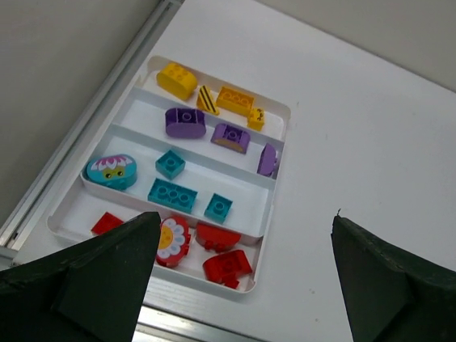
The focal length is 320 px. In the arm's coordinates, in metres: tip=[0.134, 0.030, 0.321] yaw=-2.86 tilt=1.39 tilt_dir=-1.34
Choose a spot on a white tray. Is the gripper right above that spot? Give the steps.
White tray: pixel (148, 114)
Going straight down, the gripper lands at: (182, 307)
Offset right in the picture ≈ -0.092 m
Offset up in the picture ≈ 0.293 m
Picture right, in the arm's axes = (cos(yaw), sin(yaw)) = (cos(-2.86), sin(-2.86)) = (-0.961, -0.278)
Picture up, in the arm's axes = (-sin(yaw), cos(yaw)) = (0.278, -0.961)
Move = offset right × picture right + offset up × picture up = -0.092 × (-0.961, -0.278) + 0.293 × (0.278, -0.961) = (0.170, -0.256) m
Target = tip + move = (0.134, 0.030) + (0.170, -0.256) = (0.304, -0.226) m
Distance to move = √(0.170² + (-0.256)²) = 0.307 m
Lined up (within 0.02 m)? 0.307 ≥ 0.02, so no
